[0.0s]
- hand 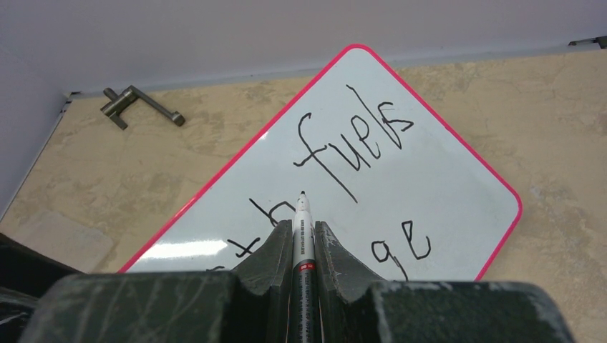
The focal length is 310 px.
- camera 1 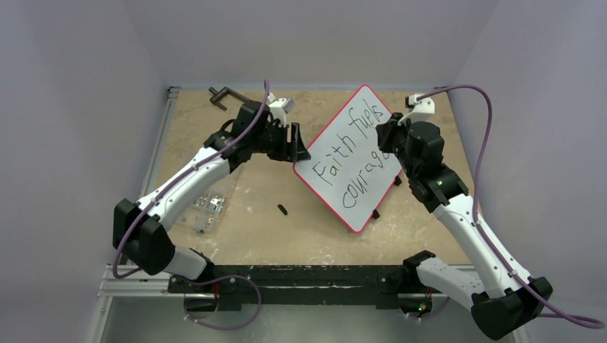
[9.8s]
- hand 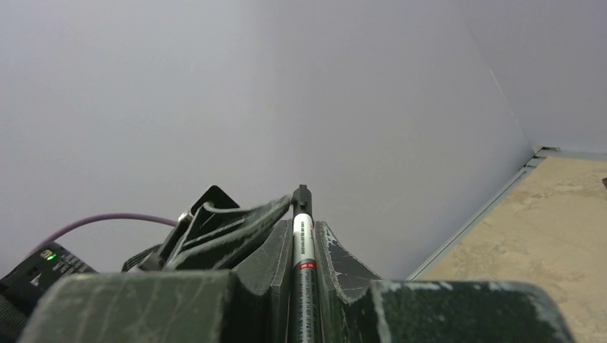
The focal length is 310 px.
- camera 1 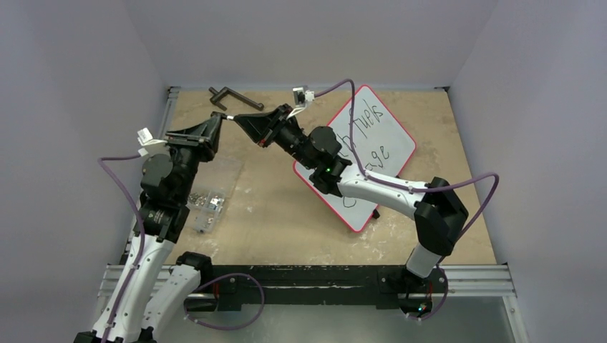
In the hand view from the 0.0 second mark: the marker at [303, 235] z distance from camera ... 4.9 inches.
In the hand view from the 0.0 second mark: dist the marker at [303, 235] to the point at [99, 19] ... 27.3 inches.
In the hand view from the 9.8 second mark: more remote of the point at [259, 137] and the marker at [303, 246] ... The point at [259, 137].
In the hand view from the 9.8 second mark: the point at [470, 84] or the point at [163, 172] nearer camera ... The point at [163, 172].
